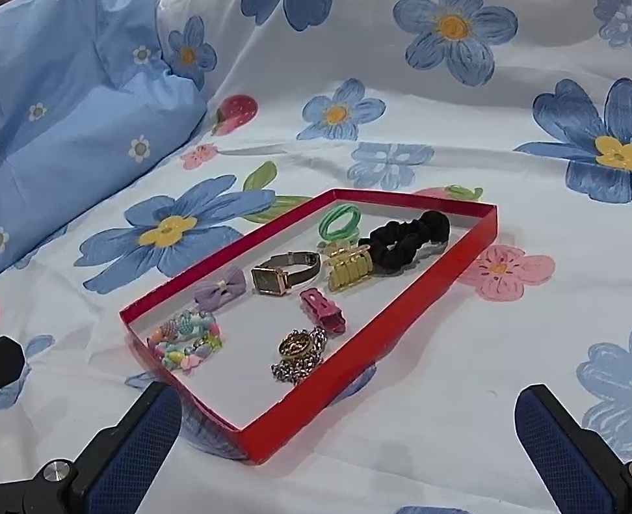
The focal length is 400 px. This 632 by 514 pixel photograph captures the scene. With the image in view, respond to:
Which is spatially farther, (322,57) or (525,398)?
(322,57)

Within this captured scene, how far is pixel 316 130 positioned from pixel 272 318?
40.0 centimetres

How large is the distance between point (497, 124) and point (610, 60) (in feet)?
0.69

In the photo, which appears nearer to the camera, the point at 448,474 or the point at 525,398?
the point at 525,398

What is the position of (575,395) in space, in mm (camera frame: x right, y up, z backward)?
(142, -76, -177)

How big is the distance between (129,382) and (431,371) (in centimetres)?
21.2

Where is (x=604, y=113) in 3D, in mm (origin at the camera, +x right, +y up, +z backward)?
(394, 205, -424)

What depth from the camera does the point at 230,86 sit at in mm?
747

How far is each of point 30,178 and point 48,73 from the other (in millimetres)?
317

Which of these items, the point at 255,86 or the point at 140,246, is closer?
the point at 140,246

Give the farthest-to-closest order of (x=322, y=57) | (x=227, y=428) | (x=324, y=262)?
1. (x=322, y=57)
2. (x=324, y=262)
3. (x=227, y=428)

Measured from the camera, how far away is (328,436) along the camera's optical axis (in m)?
0.20

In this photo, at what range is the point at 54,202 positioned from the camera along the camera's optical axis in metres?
0.59

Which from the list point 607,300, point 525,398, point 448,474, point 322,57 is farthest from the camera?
point 322,57

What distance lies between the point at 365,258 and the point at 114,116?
24.85 inches

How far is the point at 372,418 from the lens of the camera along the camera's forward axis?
0.20m

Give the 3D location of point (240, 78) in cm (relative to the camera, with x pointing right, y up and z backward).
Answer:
(-15.3, 35.0, -72.4)

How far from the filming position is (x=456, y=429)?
18.2cm

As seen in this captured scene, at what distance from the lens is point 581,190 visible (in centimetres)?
35.4

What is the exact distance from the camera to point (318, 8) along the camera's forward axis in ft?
1.88

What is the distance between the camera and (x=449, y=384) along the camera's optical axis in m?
0.21

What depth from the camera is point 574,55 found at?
428 millimetres

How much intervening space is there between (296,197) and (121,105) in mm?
485
